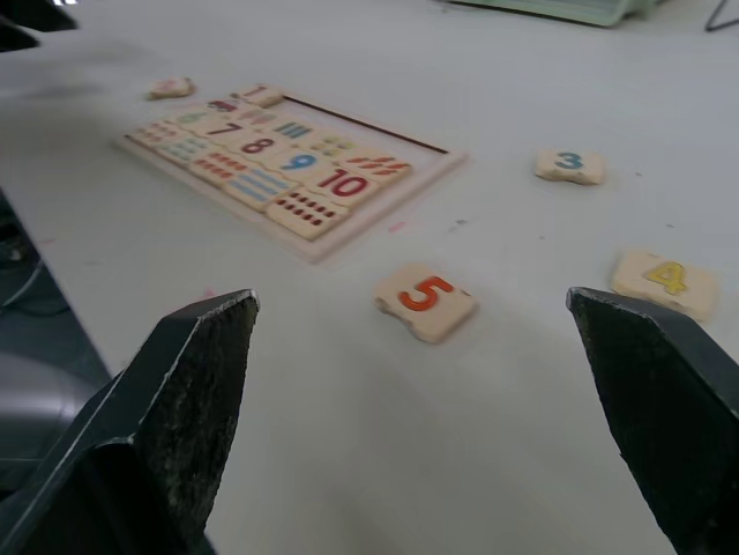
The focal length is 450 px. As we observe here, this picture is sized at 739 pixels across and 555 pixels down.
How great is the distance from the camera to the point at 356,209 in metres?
0.230

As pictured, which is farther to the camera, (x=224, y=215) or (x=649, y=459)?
(x=224, y=215)

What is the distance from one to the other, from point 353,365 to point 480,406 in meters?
0.045

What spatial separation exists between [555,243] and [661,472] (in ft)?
0.489

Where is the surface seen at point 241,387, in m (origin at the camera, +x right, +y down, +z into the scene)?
(-0.025, 0.023, 0.091)

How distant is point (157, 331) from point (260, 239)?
5.82 inches

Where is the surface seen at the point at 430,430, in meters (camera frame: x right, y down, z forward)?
(0.019, 0.049, 0.140)

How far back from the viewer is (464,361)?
0.525 ft

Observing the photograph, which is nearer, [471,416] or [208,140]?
[471,416]

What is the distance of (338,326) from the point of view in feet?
0.575

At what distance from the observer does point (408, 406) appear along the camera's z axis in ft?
0.485

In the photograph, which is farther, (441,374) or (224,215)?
(224,215)

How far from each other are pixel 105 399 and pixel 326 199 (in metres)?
0.182

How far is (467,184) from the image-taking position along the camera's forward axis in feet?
0.814

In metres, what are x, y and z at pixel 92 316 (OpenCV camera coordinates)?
(-0.113, 0.017, 0.184)

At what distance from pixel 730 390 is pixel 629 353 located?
0.062 ft

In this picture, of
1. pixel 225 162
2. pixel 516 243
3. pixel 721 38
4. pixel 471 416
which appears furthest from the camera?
pixel 721 38

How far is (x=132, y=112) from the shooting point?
342mm

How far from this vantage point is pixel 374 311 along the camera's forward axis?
0.181 metres

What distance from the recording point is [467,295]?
179 millimetres

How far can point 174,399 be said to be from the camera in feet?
0.210

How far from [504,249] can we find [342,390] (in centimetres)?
10.1

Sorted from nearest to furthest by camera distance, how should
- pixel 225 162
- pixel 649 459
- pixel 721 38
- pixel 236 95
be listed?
pixel 649 459, pixel 225 162, pixel 236 95, pixel 721 38
